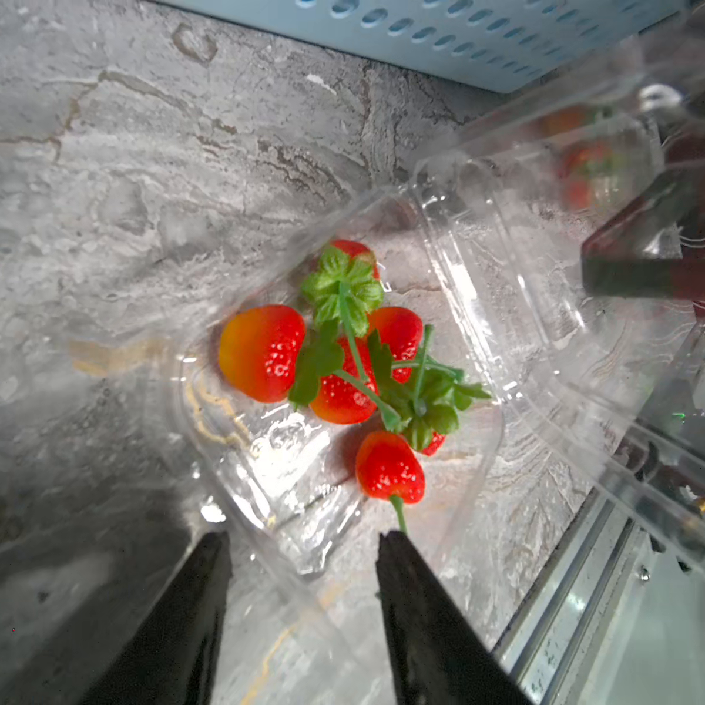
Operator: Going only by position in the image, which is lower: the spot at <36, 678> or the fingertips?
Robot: the spot at <36, 678>
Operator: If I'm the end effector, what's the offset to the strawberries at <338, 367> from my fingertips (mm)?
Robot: 8 to the right, then 30 up, then 37 forward
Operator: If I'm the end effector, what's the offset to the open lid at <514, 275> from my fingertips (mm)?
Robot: 120 to the right, then 15 up, then 159 forward
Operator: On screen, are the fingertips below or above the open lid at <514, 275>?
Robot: below
